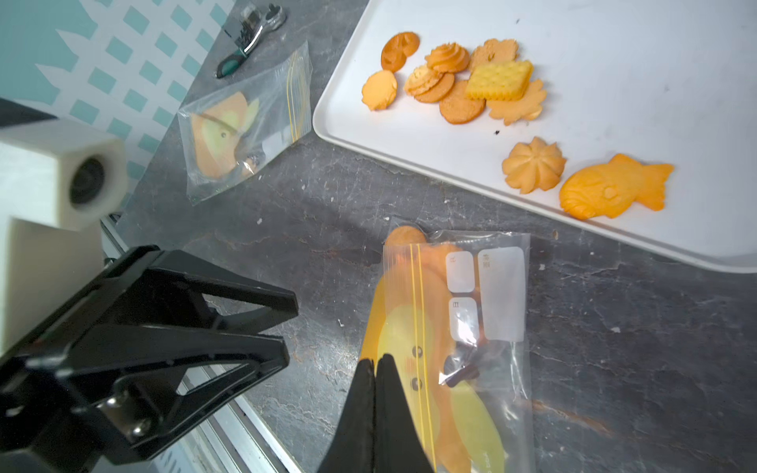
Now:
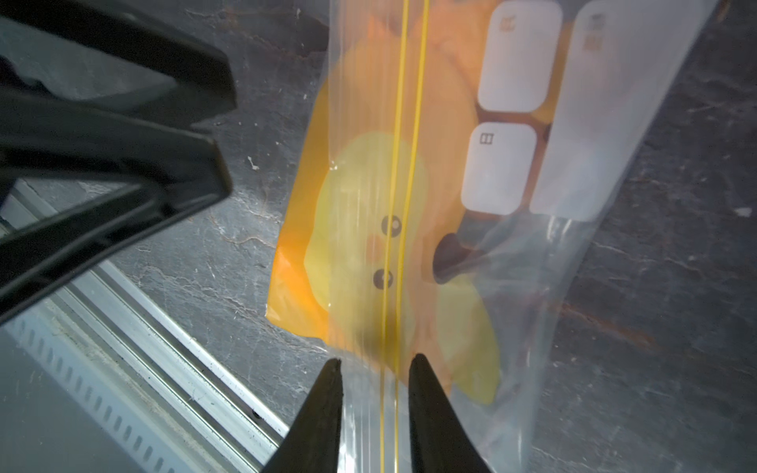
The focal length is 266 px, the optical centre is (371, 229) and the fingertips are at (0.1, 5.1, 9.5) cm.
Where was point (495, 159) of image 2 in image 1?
[461, 313]
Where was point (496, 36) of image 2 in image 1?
[449, 264]
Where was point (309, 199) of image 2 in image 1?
[374, 341]
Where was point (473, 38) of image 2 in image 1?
[441, 262]
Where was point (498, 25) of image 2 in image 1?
[449, 260]
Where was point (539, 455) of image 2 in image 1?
out of view
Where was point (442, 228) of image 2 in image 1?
[444, 352]
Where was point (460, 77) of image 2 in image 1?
[439, 276]
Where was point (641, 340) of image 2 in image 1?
[600, 426]
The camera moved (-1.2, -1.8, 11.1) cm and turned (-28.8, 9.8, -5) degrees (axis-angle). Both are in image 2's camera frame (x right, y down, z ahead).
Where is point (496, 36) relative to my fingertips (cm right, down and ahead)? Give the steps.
Match in image 1: (449, 264)
Lens distortion: small, but non-square pixels can throw off triangulation
Estimated depth: about 10.2 cm
Right of the camera: about 4.8 cm
Down from the camera: about -6.9 cm
Offset = (right, down, depth) - fingertips = (4.8, -6.9, 10.2) - (0.1, 5.1, 9.5) = (4.7, -12.0, 0.7) cm
Between the fingers? no
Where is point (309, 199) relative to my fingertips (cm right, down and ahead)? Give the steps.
Match in image 1: (374, 341)
Lens distortion: small, but non-square pixels can throw off triangulation
Estimated depth: about 11.7 cm
Right of the camera = (x - centre x) * depth / focal length = (309 - 371) * 11.7 / 266 = -2.7 cm
Down from the camera = (y - centre y) * depth / focal length = (199 - 229) * 11.7 / 266 = -1.3 cm
Offset = (right, down, depth) - fingertips = (-2.7, -1.3, 11.7) - (0.1, 5.1, 9.5) = (-2.8, -6.4, 2.2) cm
Between the fingers? no
